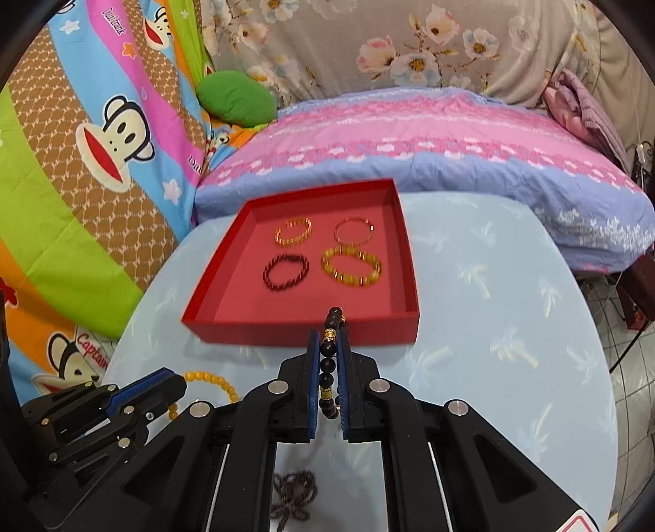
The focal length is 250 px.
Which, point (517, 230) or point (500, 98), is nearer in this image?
point (517, 230)

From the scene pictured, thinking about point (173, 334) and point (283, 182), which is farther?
point (283, 182)

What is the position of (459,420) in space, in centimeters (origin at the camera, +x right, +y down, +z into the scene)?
(4.0, 4.4, 6.1)

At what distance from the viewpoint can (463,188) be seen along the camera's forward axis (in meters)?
0.39

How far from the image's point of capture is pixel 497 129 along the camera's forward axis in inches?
19.70

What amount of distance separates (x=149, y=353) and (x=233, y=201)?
356mm

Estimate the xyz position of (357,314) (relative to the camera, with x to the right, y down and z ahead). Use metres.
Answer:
(0.030, 0.041, 0.259)

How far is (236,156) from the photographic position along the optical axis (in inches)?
25.32

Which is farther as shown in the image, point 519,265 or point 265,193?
point 265,193

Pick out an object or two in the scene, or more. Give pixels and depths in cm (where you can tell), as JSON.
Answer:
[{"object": "gold link bracelet", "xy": [293, 231]}, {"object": "black bead bracelet", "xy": [330, 364]}, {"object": "amber bead bracelet", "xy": [350, 266]}, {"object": "dark red bead bracelet", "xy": [285, 271]}, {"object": "pale blue round table", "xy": [491, 327], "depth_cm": 20.8}, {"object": "thin rose-gold bangle", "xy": [354, 231]}]

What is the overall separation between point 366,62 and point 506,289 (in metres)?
1.09

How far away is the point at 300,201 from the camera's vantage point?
0.39m

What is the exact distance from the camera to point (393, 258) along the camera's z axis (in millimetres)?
302

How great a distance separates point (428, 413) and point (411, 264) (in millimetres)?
168

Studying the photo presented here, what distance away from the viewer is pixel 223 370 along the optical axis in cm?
24.5

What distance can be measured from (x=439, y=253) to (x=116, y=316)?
0.52 metres

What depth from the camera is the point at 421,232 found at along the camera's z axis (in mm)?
322

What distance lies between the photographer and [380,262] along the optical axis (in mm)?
292
